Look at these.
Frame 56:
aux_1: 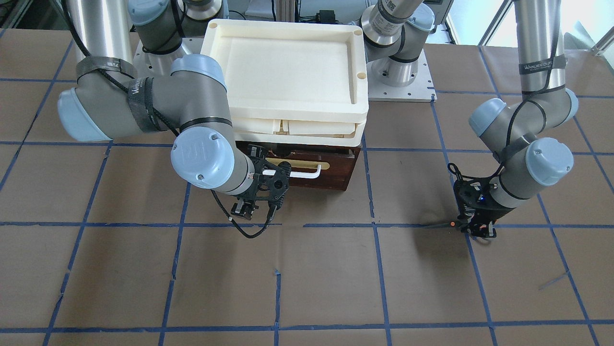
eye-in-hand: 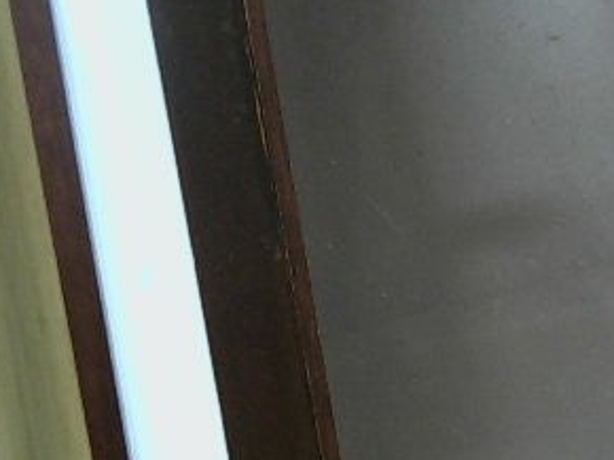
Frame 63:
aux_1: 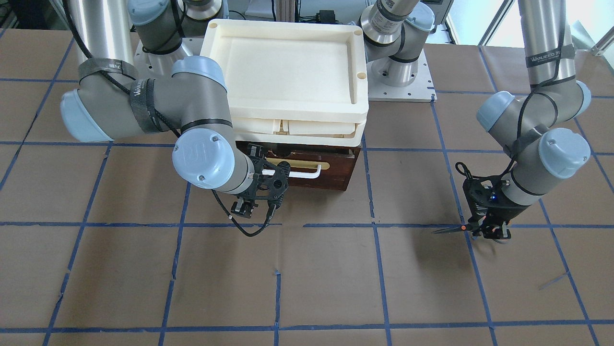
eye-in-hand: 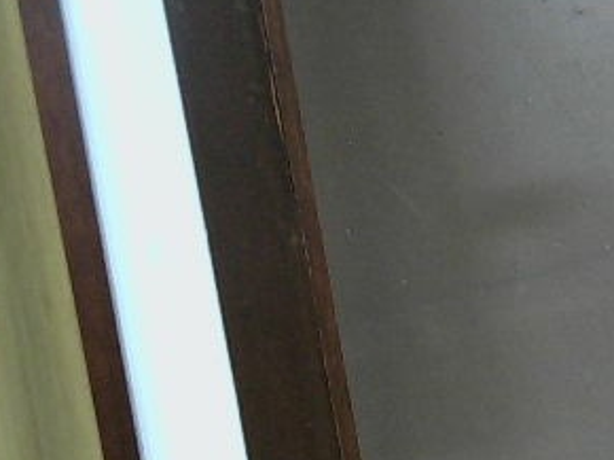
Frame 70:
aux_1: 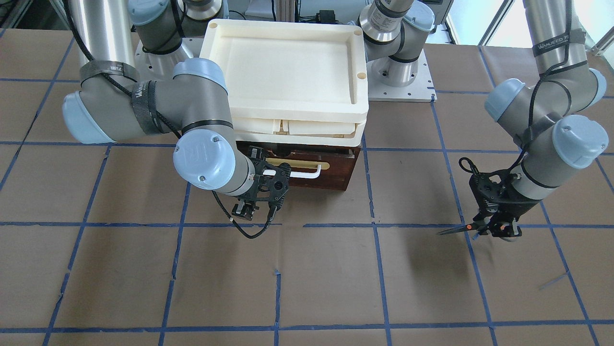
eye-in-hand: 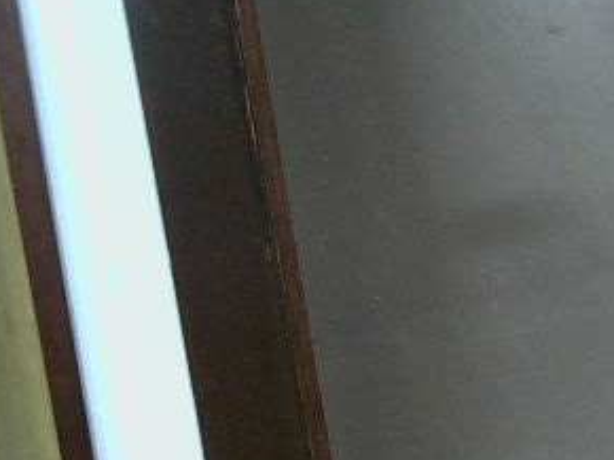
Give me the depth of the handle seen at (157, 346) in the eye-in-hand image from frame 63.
12.0 cm.

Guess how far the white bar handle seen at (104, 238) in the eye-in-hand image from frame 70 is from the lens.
12.2 cm.

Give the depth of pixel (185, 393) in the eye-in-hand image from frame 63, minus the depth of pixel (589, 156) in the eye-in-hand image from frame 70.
-13.2 cm.

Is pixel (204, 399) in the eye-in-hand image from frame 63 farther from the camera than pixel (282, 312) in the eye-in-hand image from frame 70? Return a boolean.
False

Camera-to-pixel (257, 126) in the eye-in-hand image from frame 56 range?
29.2 cm.

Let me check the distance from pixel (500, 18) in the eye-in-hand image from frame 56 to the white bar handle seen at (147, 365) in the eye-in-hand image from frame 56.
17.9 cm.

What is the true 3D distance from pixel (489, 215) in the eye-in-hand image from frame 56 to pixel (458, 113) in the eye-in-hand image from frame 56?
3.1 cm.

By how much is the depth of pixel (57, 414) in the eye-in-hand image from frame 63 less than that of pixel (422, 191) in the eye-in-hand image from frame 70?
12.9 cm.

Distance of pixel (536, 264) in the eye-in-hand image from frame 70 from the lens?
25.9 cm.

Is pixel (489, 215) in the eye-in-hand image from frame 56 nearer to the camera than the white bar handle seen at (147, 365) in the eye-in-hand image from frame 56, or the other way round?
The white bar handle seen at (147, 365) in the eye-in-hand image from frame 56.

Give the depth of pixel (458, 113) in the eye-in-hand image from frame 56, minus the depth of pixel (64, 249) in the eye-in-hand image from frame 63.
12.5 cm.

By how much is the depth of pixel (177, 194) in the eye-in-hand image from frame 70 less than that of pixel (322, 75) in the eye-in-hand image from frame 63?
5.0 cm.

